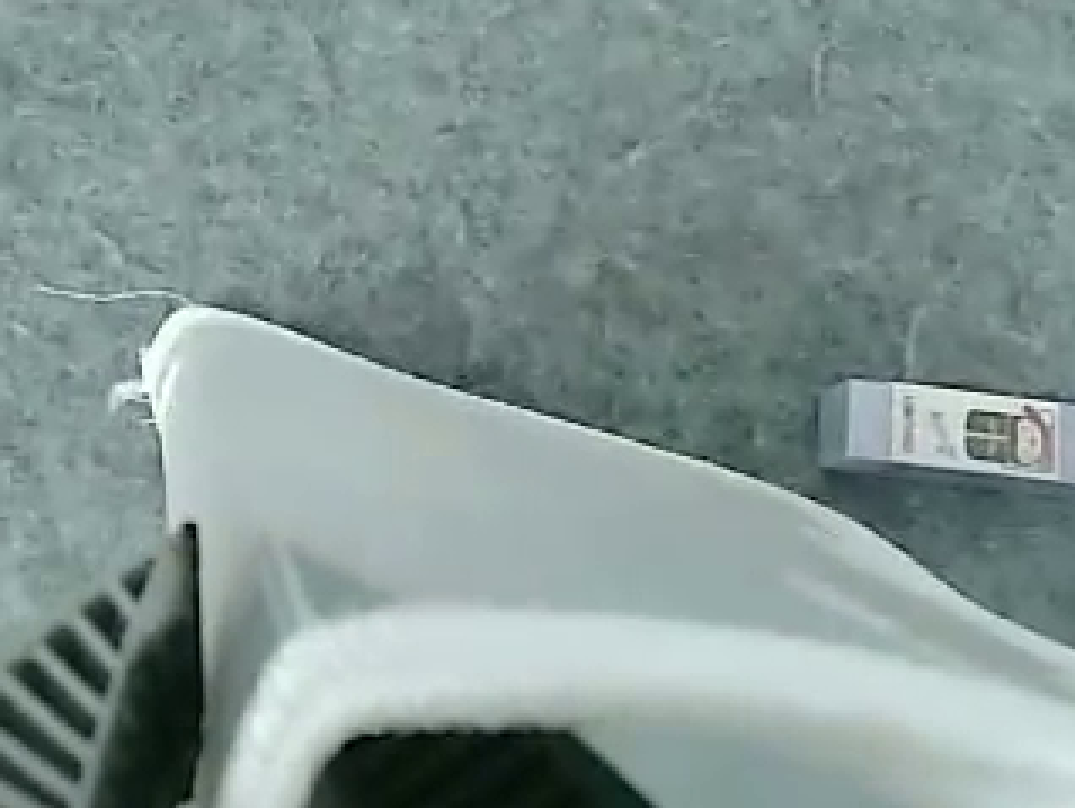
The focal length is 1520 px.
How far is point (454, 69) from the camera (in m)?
0.345
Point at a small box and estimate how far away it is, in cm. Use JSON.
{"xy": [880, 427], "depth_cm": 32.3}
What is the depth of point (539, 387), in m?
0.329
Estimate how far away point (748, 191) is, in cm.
34.4
